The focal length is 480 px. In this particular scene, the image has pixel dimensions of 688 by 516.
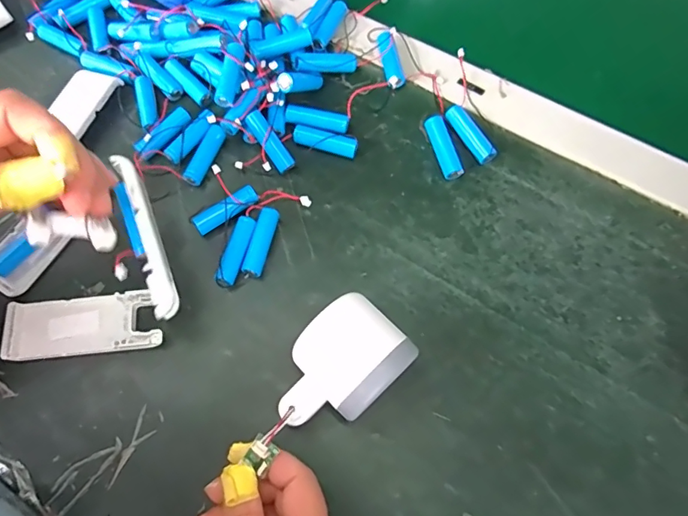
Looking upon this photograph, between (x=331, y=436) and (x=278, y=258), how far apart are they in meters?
0.13

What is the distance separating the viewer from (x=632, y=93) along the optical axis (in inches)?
23.50

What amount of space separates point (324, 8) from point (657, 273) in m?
0.33

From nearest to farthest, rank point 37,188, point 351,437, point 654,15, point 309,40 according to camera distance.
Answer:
point 37,188, point 351,437, point 309,40, point 654,15

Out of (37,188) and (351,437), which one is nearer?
(37,188)

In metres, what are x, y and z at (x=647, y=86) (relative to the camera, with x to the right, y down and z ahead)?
(0.351, -0.200, 0.589)

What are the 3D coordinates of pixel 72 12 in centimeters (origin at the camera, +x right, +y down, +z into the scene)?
(-24.4, -22.0, 40.5)

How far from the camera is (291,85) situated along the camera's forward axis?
358 mm

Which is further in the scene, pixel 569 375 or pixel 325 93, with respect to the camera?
pixel 325 93

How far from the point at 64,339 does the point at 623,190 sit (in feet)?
1.36

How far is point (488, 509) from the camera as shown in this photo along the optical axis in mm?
290

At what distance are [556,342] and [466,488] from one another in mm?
113

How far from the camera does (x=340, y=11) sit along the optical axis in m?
0.41

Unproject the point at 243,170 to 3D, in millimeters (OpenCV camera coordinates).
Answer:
(-79, -69, 366)

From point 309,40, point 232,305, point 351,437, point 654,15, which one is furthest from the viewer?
point 654,15

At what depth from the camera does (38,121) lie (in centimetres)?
20.8

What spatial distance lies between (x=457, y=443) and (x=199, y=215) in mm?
232

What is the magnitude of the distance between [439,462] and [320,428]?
0.07m

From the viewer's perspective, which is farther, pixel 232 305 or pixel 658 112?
pixel 658 112

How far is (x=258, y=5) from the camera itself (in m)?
0.42

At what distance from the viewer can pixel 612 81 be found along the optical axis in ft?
1.96

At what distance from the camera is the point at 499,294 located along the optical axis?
1.118 feet

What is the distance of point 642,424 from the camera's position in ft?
1.03
